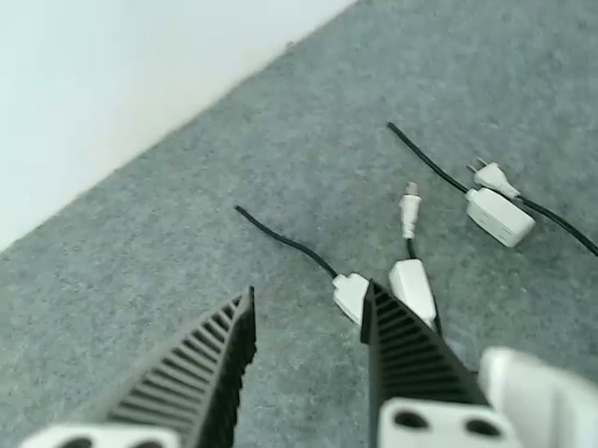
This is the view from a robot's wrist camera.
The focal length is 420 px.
**What's the distance between the white block at 501,216 and the small two-prong plug at 408,204? I need it in mm.**
77

**How far away from the viewer does the white block at 501,216 sit? I need it in mm.**
360

**depth from camera for the grey carpet at 141,243
I need it in mm.**
426

